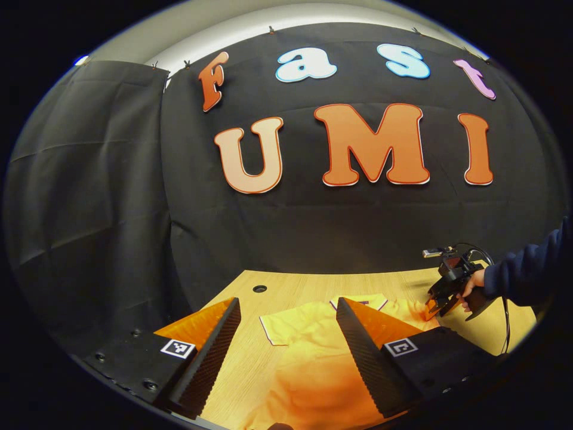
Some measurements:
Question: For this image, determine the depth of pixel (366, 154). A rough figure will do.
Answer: 57 centimeters

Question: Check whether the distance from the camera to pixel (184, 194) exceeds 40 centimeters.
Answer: yep

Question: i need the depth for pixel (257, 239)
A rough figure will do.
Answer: 81 centimeters

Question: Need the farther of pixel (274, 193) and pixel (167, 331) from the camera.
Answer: pixel (274, 193)

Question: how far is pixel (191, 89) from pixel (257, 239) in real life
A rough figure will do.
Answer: 94 centimeters

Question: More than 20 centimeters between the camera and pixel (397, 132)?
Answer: yep

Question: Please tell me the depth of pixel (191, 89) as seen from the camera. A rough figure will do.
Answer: 69 centimeters

